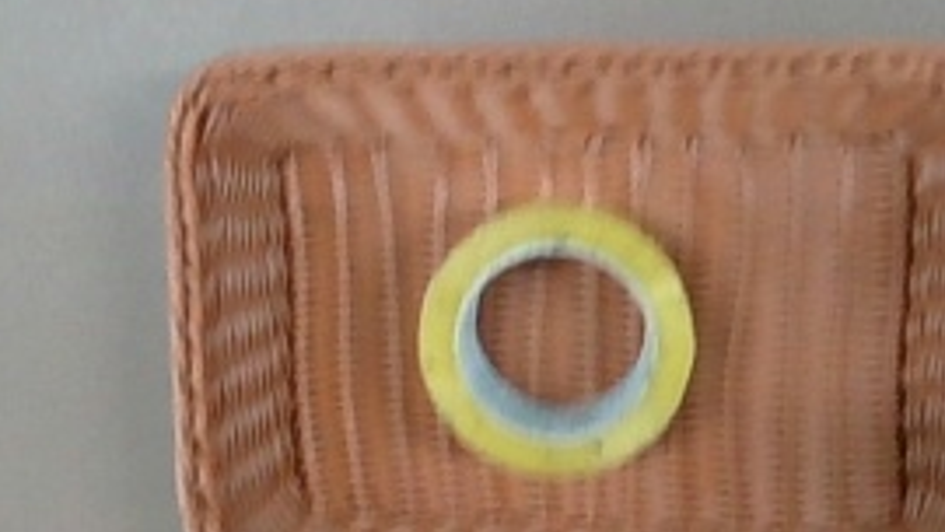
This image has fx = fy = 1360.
A person stands in front of the camera, facing it. Which of their hands, right or left, is farther from the brown basket located at x=827, y=505? right
If someone assumed the brown basket located at x=827, y=505 was exactly as large as the tape located at x=547, y=439, would they overestimate or underestimate the size of the brown basket located at x=827, y=505? underestimate
